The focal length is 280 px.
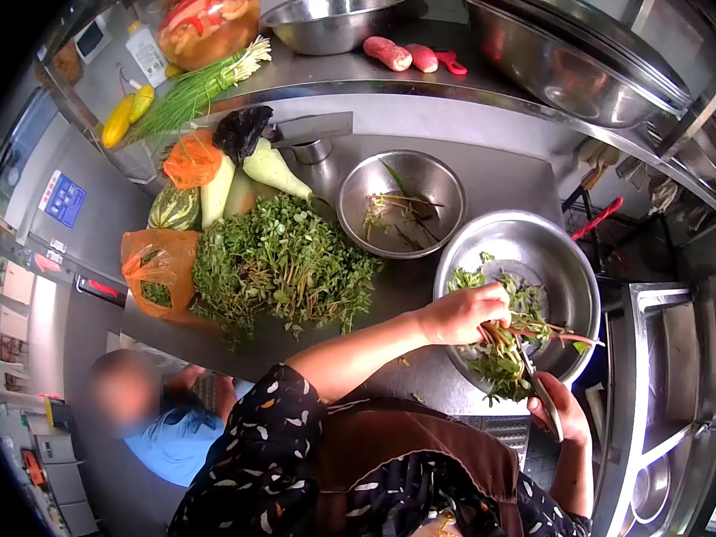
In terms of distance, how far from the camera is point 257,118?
24.93 inches

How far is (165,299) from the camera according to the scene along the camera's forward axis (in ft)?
1.84

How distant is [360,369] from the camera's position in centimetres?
32.6

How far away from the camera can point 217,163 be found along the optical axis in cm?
69.1

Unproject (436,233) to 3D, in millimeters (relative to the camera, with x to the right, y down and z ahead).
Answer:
(188, -86, 642)

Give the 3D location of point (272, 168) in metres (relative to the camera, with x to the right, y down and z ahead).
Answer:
(-0.234, -0.269, 0.685)

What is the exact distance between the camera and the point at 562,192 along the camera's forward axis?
2.521 feet

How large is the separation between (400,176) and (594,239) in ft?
2.07

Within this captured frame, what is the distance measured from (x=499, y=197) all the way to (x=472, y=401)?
0.54 meters

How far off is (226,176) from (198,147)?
0.14 meters

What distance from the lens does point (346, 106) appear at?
2.263 ft

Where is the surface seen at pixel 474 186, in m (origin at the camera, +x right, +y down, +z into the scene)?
(0.320, -0.233, 0.695)

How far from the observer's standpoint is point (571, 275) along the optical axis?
0.49 meters

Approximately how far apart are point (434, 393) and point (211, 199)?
2.505ft

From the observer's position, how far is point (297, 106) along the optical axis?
727mm

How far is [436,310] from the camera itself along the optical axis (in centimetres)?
33.3

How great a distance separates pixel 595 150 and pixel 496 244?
1.384 ft
